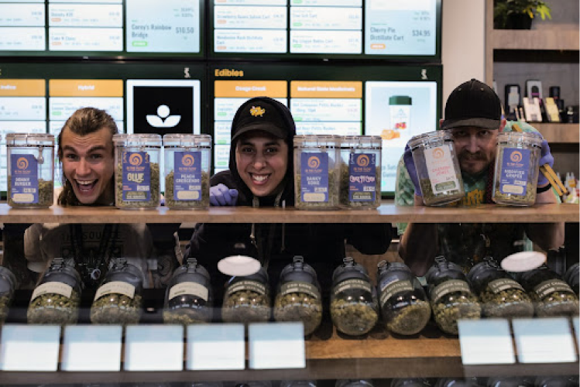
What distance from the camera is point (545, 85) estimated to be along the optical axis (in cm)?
383

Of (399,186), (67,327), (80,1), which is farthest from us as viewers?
(80,1)

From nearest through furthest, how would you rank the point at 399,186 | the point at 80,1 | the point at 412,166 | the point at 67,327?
the point at 67,327 → the point at 412,166 → the point at 399,186 → the point at 80,1

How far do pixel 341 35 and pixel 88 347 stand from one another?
7.54 ft

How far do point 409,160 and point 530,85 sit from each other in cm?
256

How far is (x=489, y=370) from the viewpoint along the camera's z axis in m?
1.19

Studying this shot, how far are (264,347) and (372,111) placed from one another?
2110 millimetres

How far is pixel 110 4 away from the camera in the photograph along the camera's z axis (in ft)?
9.80

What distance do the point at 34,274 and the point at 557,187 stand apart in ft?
4.28

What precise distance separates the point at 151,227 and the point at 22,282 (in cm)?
31

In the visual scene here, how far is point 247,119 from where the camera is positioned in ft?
5.16

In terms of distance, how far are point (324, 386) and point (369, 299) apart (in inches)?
8.1

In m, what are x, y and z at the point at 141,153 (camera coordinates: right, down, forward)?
(-0.33, -0.09, 1.31)

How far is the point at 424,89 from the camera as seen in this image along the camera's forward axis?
3100 millimetres

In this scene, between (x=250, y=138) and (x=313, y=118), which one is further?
(x=313, y=118)

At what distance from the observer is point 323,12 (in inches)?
119

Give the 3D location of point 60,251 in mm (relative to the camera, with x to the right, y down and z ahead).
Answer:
(-523, 133, 1334)

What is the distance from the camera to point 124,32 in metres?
2.99

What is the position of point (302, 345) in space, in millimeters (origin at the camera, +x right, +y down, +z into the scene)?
(25, 311, 1194)

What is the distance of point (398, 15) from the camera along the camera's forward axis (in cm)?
307

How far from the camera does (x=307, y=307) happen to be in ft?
4.05

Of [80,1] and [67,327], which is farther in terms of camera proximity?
[80,1]

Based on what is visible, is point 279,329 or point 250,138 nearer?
point 279,329
